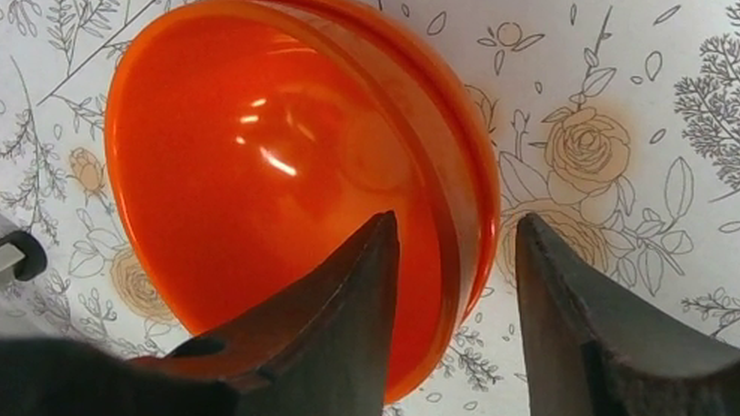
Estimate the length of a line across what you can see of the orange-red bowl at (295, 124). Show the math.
Physical size ≈ 10.4 cm
Edges: (108, 107), (495, 244)
Size in the image = √((495 − 108)² + (244 − 107)²) = 411 px
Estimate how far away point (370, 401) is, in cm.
10.5
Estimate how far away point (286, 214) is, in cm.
19.8
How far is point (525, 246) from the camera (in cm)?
12.9
